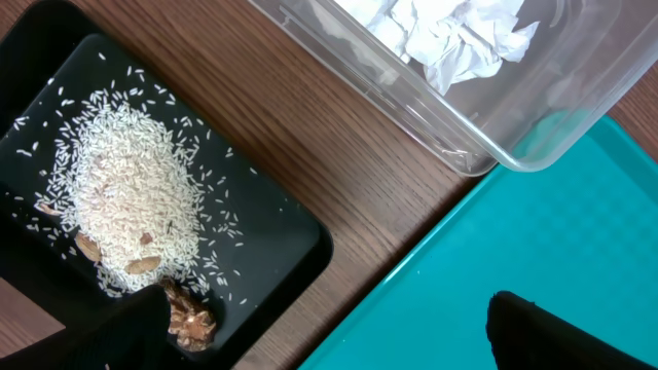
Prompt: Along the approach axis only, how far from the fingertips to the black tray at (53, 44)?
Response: 20.1 cm

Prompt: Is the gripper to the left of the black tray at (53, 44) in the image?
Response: No

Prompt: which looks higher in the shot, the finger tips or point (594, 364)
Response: The finger tips

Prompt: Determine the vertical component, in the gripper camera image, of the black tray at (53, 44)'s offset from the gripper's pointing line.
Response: 5.8 cm up

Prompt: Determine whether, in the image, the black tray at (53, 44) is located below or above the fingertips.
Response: Above

